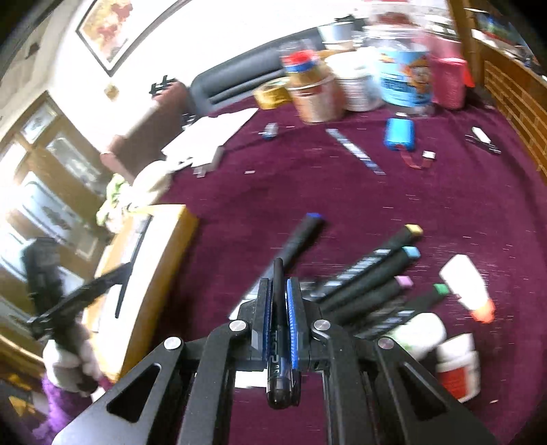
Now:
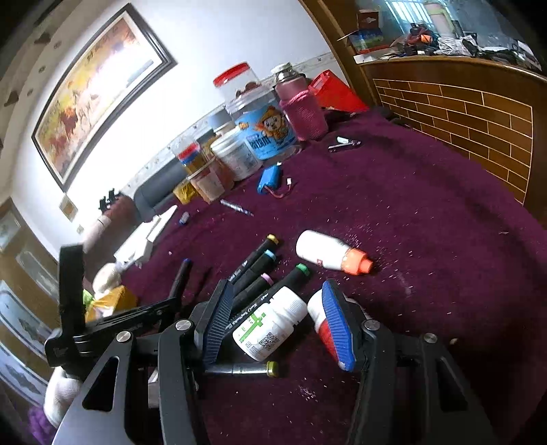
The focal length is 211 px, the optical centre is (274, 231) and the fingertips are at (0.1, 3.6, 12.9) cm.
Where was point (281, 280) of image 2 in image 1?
[419, 296]
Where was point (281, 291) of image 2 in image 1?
[425, 317]
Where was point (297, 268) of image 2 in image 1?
[435, 288]
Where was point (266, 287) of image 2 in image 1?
[399, 295]
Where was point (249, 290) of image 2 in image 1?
[382, 292]
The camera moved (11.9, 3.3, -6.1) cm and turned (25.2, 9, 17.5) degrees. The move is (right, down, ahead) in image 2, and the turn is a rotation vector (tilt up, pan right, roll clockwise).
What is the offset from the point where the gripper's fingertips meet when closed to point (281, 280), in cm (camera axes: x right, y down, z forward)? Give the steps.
In image 1: (419, 296)
Lens distortion: too large to triangulate
Depth ≈ 19.4 cm
Right of the camera = (x − centre x) × depth ÷ focal length = (281 − 274) × 19.4 ÷ 211 = 0.6 cm
Down from the camera = (y − centre y) × depth ÷ focal length = (280 − 231) × 19.4 ÷ 211 = 4.5 cm
From the fingertips = (right, down, depth) − fingertips = (0.6, 4.5, 19.4) − (0.1, 3.6, 12.9) = (0.5, 0.9, 6.5) cm
Would the fingertips close on that exact spot? no
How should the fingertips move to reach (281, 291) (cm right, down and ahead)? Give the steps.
In image 1: (425, 317)
Lens distortion: too large to triangulate
Depth ≈ 16.4 cm
Right of the camera = (x − centre x) × depth ÷ focal length = (281 − 274) × 16.4 ÷ 211 = 0.5 cm
Down from the camera = (y − centre y) × depth ÷ focal length = (291 − 231) × 16.4 ÷ 211 = 4.7 cm
From the fingertips = (right, down, depth) − fingertips = (0.5, 4.7, 16.4) − (0.1, 3.6, 12.9) = (0.4, 1.1, 3.5) cm
Would the fingertips close on that exact spot? no
